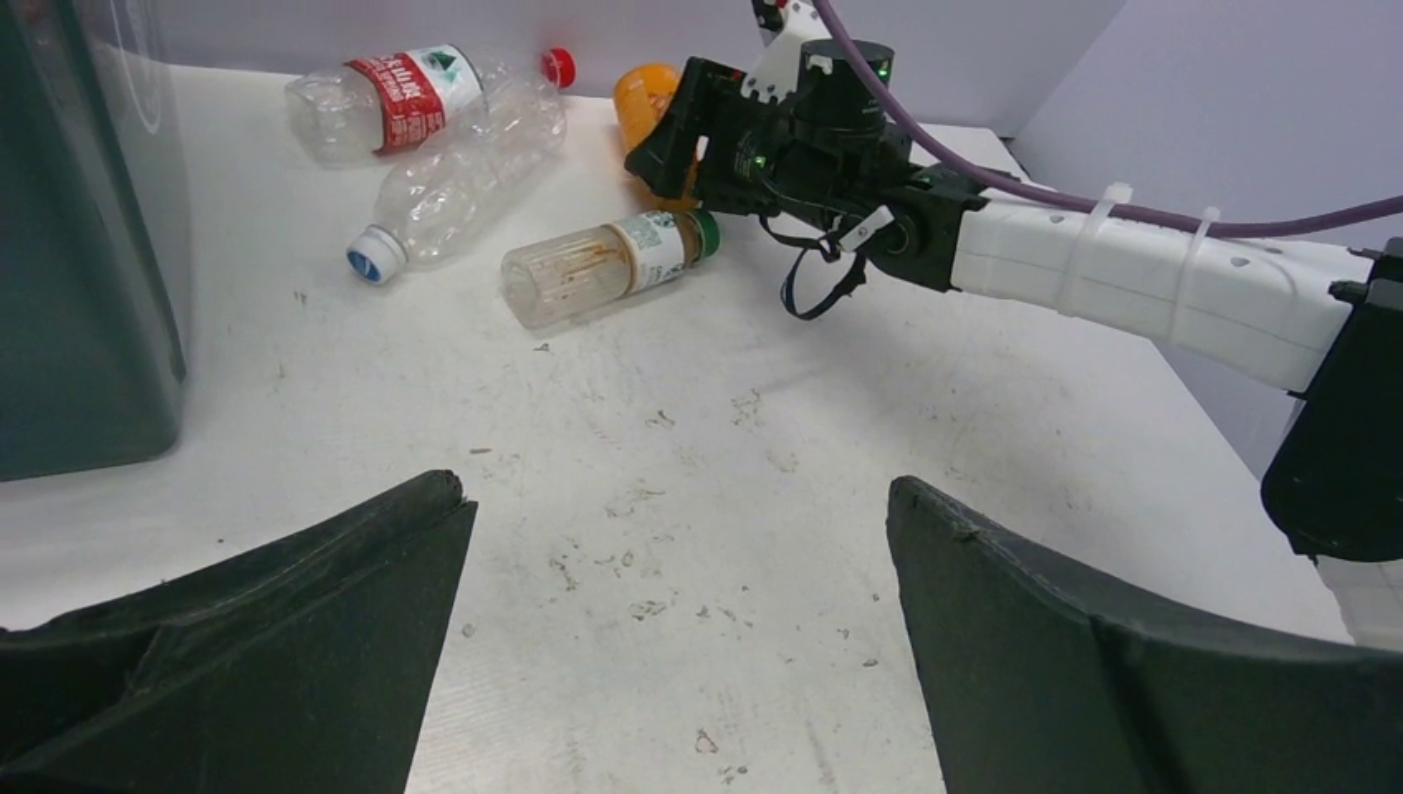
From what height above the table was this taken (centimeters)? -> 40.3
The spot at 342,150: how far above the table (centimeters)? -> 1.5
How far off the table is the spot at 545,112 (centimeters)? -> 3.4
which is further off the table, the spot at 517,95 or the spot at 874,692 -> spot at 517,95
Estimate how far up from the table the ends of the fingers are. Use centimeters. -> 27.5
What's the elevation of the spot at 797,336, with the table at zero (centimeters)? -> 0.0
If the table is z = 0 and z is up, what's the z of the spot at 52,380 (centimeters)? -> 9.2
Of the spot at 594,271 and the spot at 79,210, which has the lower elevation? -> spot at 594,271
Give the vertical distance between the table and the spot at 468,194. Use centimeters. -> 2.1
